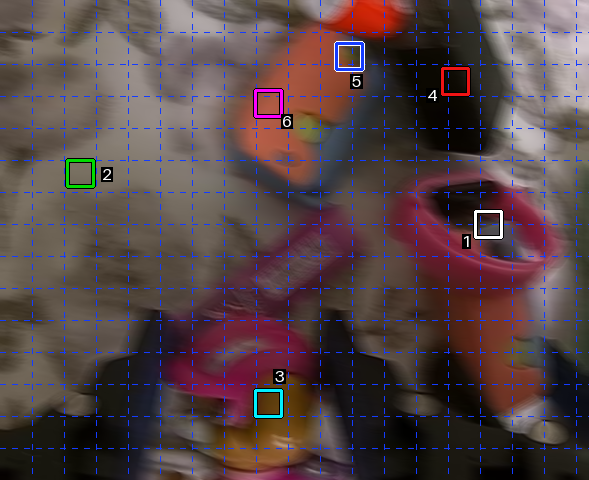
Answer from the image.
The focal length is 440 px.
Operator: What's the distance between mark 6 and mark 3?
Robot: 92 mm
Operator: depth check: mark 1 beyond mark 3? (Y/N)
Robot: Y
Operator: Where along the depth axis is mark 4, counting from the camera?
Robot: 136 mm
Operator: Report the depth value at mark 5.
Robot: 151 mm
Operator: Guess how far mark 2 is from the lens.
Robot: 141 mm
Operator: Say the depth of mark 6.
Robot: 140 mm
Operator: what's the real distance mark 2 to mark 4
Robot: 134 mm
